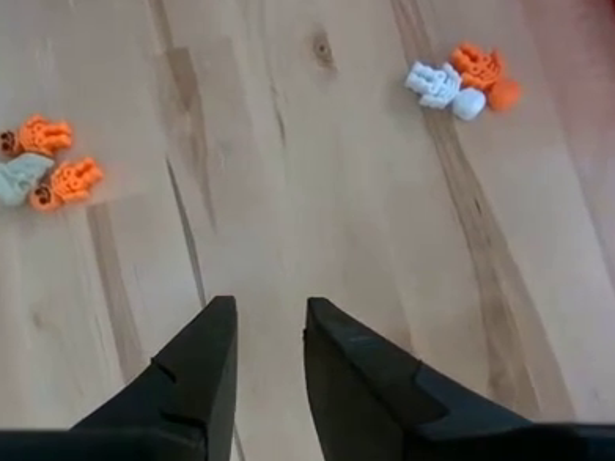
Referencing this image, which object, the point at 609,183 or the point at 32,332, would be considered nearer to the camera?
the point at 32,332

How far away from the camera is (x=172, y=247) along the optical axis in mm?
232

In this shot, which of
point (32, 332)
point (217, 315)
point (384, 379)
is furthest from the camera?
point (32, 332)

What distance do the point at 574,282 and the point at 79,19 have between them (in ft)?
0.856

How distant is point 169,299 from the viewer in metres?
0.230

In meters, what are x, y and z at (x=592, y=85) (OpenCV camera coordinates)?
(0.125, -0.064, 0.249)

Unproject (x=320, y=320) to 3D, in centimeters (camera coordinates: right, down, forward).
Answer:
(0.2, 1.6, 9.5)

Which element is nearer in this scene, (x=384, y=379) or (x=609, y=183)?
(x=384, y=379)

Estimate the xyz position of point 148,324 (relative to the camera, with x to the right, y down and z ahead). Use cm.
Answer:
(-7.3, 4.4, 22.8)

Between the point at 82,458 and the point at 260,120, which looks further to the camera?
the point at 260,120

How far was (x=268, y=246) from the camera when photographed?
0.770 feet

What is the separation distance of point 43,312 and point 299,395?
126 millimetres

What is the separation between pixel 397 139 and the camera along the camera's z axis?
24.3cm

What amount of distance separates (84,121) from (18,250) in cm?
7.0

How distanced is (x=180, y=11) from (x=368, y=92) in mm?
99

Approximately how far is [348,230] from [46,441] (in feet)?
0.683

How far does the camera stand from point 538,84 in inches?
9.77

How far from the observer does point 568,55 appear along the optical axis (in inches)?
9.84

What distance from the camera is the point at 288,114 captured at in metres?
0.241

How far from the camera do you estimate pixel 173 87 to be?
24.0cm

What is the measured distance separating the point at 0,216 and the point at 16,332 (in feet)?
0.187

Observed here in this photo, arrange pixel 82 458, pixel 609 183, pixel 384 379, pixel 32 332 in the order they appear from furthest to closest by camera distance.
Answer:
pixel 609 183 > pixel 32 332 > pixel 384 379 > pixel 82 458

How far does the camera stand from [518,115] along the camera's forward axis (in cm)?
24.6
